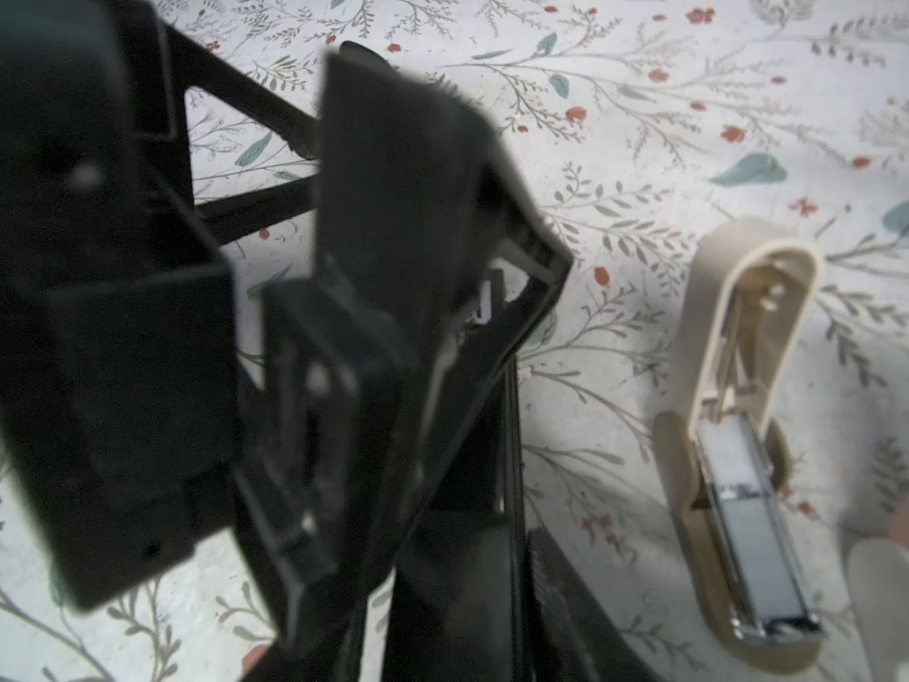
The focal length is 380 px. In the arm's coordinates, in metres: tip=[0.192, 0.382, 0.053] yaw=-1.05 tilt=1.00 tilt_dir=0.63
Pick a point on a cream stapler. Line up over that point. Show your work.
Cream stapler: pixel (750, 414)
Where the gripper would land: (465, 554)
Offset right in the image ≈ 0.089 m
Offset up in the image ≈ 0.033 m
Image right, in the arm's axes = (cos(yaw), sin(yaw)) = (cos(-1.05), sin(-1.05)) = (0.498, -0.867)
Image up, in the arm's axes = (-sin(yaw), cos(yaw)) = (0.867, 0.498)
Move = offset right * image right + offset up * image up = 0.089 * (0.498, -0.867) + 0.033 * (0.867, 0.498) = (0.073, -0.061) m
New position = tip + move = (0.192, 0.382) + (0.073, -0.061) = (0.265, 0.321) m
Distance to move = sqrt(0.073^2 + (-0.061)^2) = 0.095 m
Lined up to begin with (within 0.02 m)? 0.095 >= 0.02, so no
